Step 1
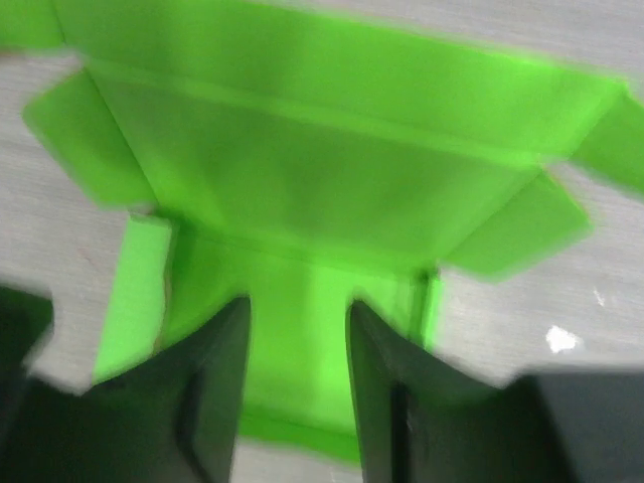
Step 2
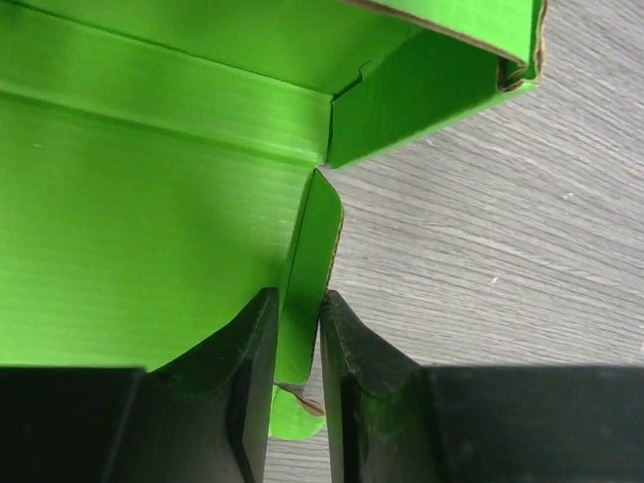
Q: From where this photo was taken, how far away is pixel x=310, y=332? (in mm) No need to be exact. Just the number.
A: 150
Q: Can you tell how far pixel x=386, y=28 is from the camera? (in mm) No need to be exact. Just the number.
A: 99
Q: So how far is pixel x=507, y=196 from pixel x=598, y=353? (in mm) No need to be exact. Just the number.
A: 102
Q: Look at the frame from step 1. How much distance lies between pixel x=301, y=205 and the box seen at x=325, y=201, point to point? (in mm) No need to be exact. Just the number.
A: 11
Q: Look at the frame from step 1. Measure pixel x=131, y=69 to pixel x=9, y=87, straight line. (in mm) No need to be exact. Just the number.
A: 147
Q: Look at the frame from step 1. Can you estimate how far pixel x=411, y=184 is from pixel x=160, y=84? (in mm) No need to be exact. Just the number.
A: 71
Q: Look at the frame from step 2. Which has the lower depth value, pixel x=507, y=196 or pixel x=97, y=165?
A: pixel x=97, y=165
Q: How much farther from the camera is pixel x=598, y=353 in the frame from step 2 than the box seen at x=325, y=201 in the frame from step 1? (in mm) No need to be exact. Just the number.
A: 70
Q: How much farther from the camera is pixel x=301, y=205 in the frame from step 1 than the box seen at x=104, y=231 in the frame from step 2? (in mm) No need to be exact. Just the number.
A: 25
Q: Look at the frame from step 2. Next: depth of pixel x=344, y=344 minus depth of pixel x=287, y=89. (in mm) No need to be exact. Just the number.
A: -42
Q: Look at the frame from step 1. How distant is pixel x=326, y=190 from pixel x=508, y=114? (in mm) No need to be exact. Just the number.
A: 59
